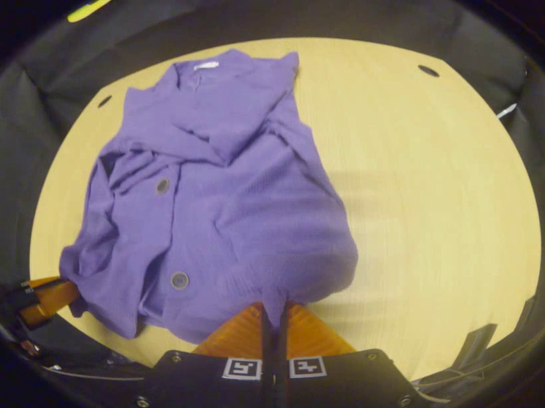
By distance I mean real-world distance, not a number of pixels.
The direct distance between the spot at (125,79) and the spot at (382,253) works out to 35 inches.
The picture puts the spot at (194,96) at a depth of 13 inches.
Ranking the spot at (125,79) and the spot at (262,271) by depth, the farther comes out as the spot at (125,79).
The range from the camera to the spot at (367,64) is 12 inches.
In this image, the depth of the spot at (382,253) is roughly 8 inches.
